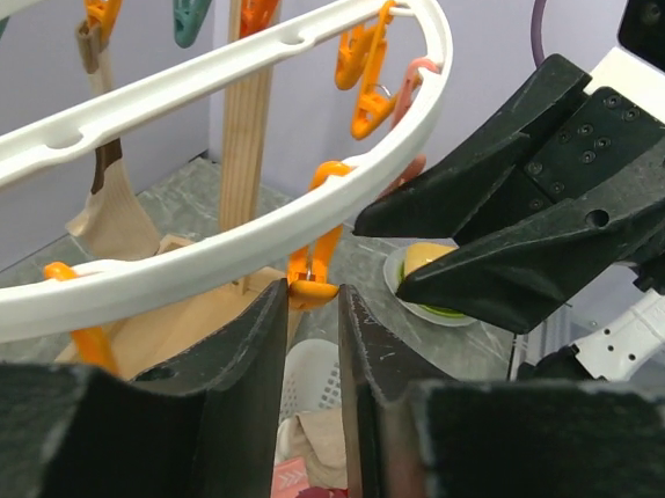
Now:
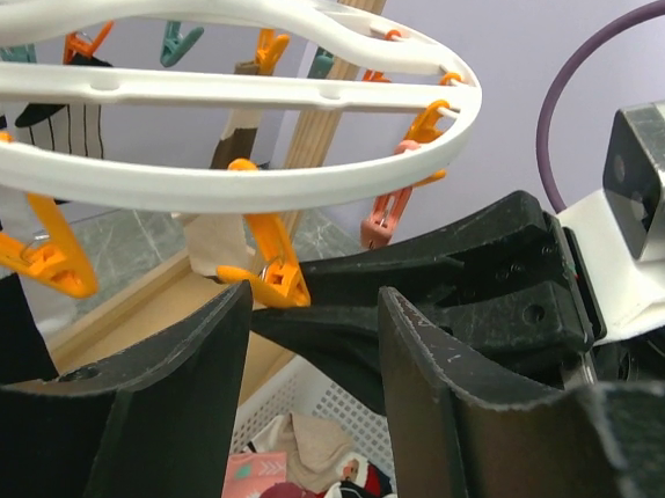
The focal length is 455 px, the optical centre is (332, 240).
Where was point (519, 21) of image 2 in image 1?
out of view
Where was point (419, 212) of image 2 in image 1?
hidden
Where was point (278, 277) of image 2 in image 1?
moved
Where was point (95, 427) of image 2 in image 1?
on the gripper
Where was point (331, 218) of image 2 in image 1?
[288, 192]
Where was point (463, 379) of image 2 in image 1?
on the gripper
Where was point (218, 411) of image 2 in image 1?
on the gripper
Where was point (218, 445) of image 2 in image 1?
on the gripper
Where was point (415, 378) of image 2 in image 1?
on the gripper
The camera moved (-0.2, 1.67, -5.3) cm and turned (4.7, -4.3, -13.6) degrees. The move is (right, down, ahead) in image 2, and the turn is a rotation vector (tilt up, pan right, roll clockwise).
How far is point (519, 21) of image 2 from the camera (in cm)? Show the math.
Match in image 1: out of view, so can't triangulate
Depth by eye ≈ 67.7 cm
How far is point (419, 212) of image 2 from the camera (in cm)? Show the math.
Match in image 1: hidden, so can't triangulate
Depth by eye ≈ 89.3 cm
